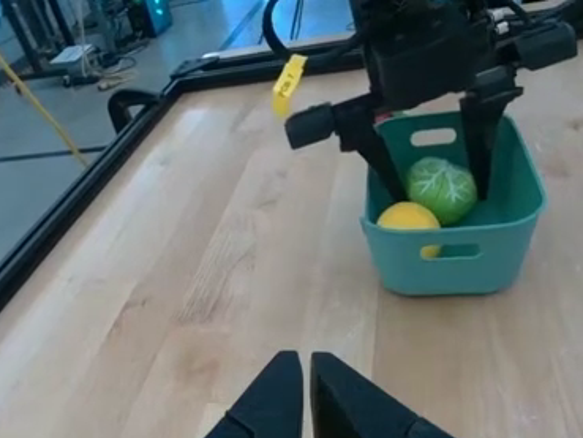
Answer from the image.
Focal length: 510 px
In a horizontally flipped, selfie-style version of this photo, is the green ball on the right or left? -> left
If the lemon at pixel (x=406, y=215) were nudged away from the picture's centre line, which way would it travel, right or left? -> right
